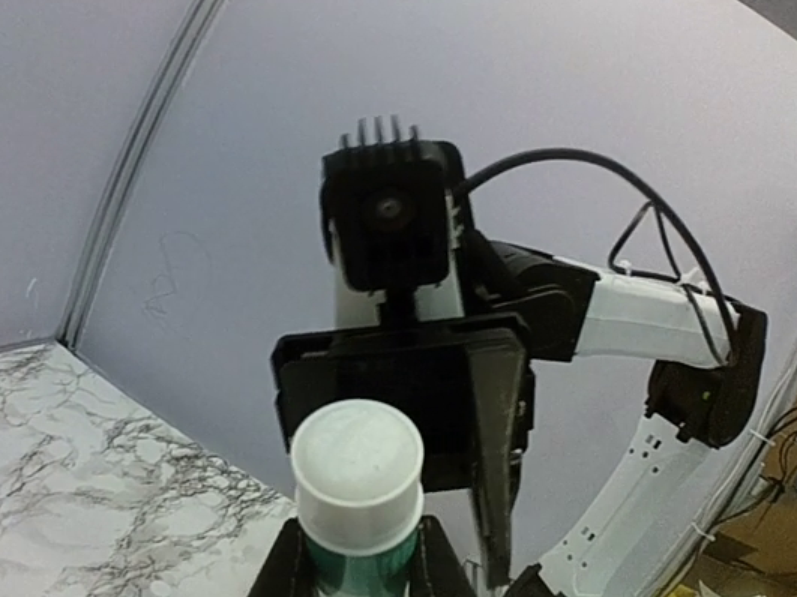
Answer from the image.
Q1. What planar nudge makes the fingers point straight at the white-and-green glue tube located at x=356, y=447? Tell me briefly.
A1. Shift 1 mm left and 41 mm up.

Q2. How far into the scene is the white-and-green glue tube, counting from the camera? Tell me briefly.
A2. Somewhere near 62 mm.

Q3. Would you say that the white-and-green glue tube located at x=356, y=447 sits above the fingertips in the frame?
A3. Yes.

